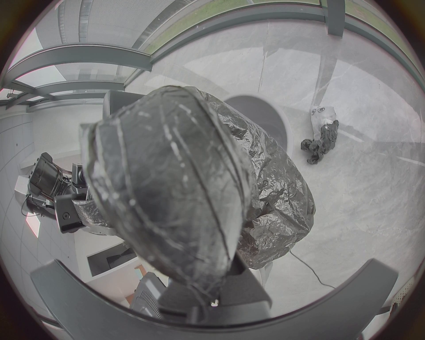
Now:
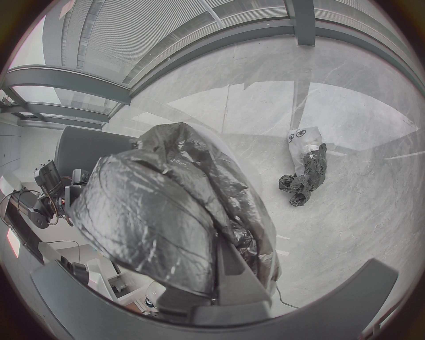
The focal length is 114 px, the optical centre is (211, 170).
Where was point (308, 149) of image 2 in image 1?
[325, 122]
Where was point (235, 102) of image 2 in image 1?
[269, 75]
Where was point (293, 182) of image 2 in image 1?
[311, 144]
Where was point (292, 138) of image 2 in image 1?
[314, 112]
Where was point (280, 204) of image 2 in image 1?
[300, 162]
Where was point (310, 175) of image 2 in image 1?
[324, 140]
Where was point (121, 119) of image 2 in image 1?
[141, 86]
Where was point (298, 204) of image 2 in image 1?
[313, 163]
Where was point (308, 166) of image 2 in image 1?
[323, 134]
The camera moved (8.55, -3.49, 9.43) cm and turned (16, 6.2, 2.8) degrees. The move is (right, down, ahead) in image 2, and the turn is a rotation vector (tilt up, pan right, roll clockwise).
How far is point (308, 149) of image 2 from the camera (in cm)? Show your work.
In image 1: (325, 122)
Lens distortion: too large to triangulate
Depth by eye: about 19.1 cm
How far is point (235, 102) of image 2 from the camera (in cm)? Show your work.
In image 1: (269, 75)
Lens distortion: too large to triangulate
Depth by eye: about 35.2 cm
